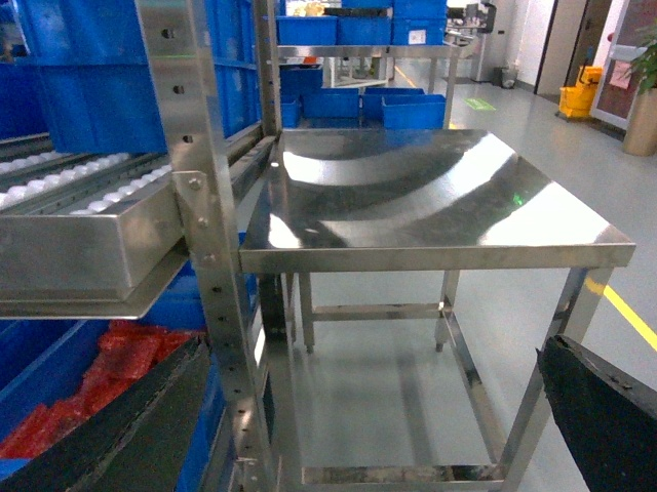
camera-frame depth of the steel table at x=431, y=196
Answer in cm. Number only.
70.7
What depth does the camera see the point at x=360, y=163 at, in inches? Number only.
34.0
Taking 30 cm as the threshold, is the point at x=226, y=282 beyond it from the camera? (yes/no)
yes
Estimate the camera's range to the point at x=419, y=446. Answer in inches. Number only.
45.7
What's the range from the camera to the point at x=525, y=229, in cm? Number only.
59.8
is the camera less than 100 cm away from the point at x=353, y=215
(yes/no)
yes
